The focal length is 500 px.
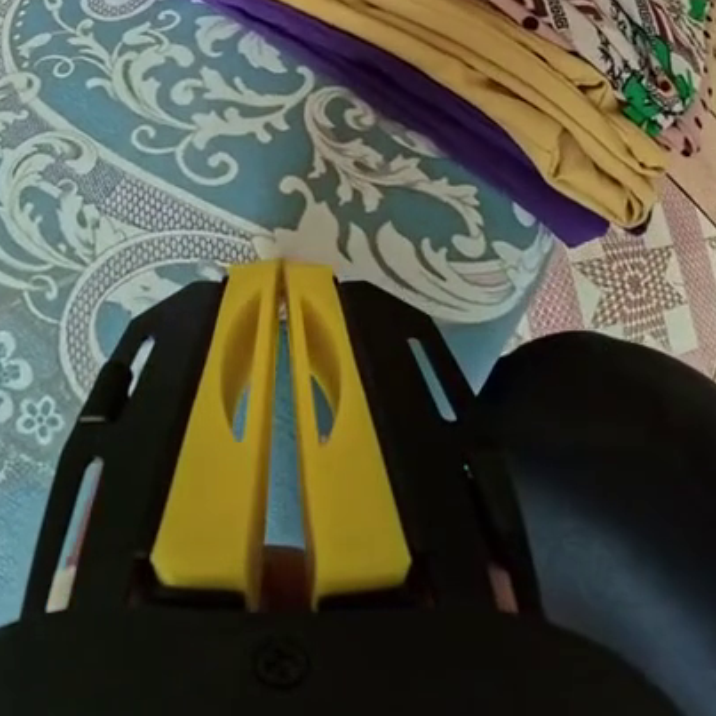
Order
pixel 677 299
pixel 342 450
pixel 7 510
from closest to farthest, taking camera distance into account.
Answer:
pixel 342 450 < pixel 7 510 < pixel 677 299

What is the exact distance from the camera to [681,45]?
19.2 centimetres

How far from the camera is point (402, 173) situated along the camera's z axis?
0.221 m

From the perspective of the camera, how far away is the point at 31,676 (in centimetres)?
4.4

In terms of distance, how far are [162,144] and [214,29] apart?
0.072 m

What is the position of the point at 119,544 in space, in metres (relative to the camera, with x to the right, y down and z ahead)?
(-0.032, 0.027, 0.063)

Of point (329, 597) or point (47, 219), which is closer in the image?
point (329, 597)

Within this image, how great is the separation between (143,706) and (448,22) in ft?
0.787

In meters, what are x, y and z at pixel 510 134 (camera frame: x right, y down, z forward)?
(0.073, -0.099, 0.210)

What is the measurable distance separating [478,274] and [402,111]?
0.275ft

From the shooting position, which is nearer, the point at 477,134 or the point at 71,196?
the point at 71,196

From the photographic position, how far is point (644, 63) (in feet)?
0.610

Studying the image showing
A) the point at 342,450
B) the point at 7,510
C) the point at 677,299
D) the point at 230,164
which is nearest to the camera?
the point at 342,450

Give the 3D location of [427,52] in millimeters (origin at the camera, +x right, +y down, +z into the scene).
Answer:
(35, -134, 197)

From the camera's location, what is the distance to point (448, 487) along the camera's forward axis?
0.256ft

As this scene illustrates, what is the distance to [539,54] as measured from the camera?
18.8cm

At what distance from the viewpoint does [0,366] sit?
171mm

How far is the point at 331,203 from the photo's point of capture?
21.1cm

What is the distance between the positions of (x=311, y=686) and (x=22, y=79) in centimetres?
26.6

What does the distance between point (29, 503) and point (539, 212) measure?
0.261 meters

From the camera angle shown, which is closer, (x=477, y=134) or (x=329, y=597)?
(x=329, y=597)

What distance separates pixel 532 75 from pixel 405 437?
0.598 feet

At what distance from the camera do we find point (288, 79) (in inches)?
8.38
